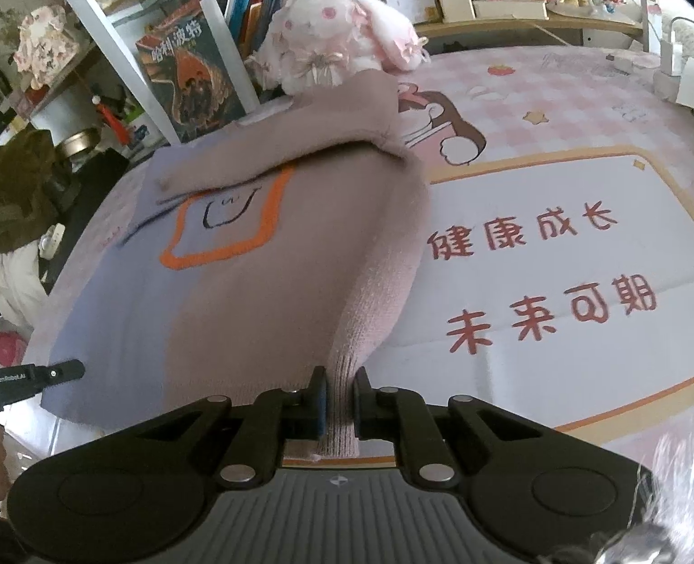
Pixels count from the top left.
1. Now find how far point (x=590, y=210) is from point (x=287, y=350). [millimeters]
I'd say 217 millimeters.
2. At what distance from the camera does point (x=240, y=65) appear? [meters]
0.449 meters or so.
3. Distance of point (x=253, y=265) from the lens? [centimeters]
The depth is 24.3 centimeters.
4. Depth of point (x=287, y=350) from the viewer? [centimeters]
About 17.4 centimeters from the camera.
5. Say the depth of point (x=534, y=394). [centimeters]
14.1 centimeters from the camera.
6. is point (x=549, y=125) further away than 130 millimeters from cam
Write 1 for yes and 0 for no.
1
